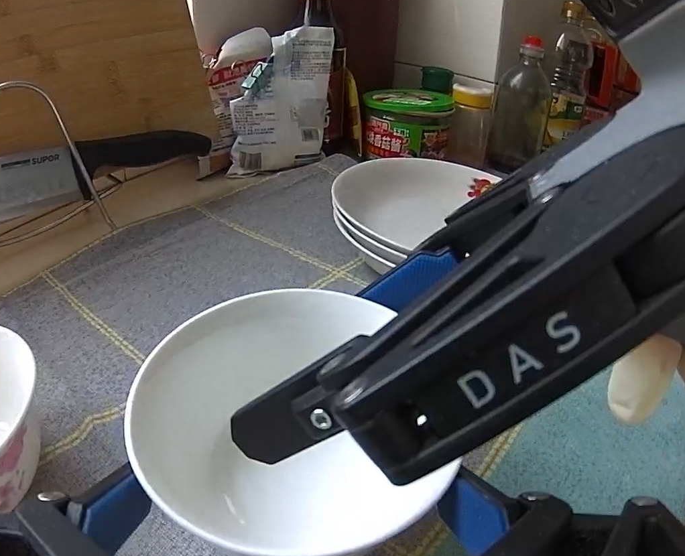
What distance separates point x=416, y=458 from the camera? Roughly 81 millimeters.
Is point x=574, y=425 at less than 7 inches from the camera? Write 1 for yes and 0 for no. 0
